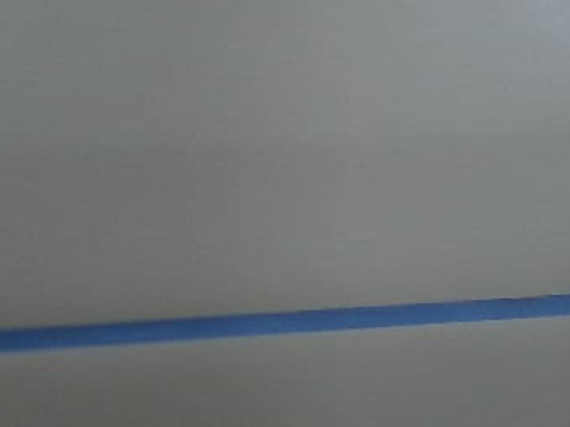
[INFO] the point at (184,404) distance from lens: 34.0 centimeters
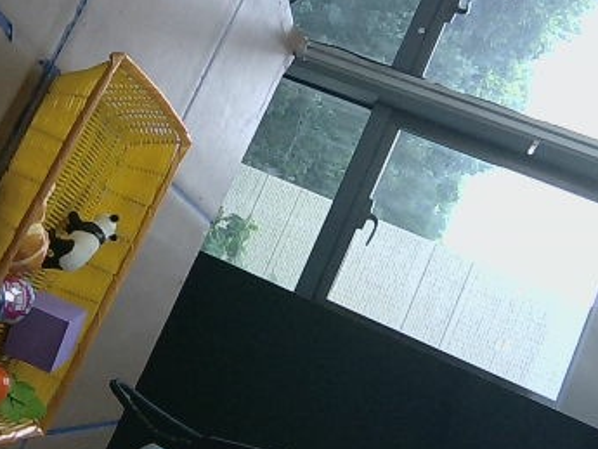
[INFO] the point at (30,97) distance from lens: 73.4 centimeters
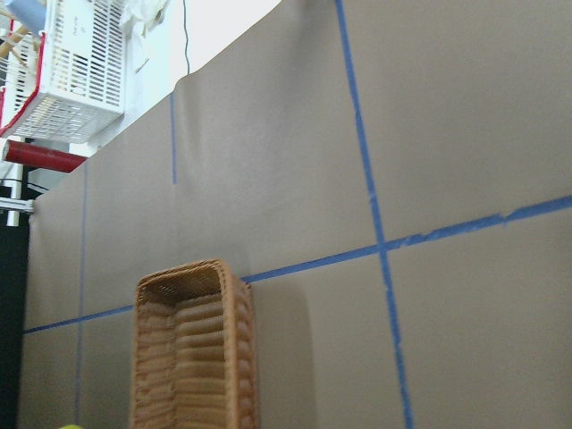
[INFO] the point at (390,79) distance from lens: 48.4 centimeters
